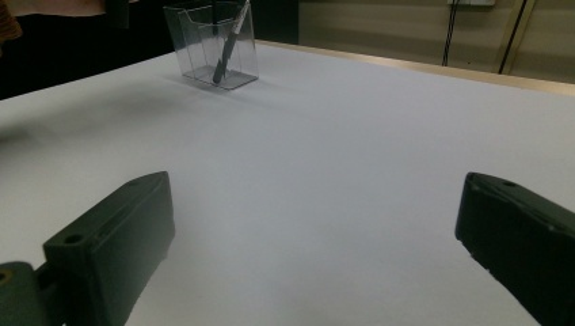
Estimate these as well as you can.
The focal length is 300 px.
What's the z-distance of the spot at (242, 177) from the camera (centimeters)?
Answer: 24.6 cm
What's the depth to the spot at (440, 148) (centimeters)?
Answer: 25.6 cm
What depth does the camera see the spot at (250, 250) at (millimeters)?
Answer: 184 mm
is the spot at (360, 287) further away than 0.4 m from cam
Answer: No
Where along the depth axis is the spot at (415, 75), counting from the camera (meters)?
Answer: 0.399 m
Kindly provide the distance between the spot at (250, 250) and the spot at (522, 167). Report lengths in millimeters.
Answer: 216 mm
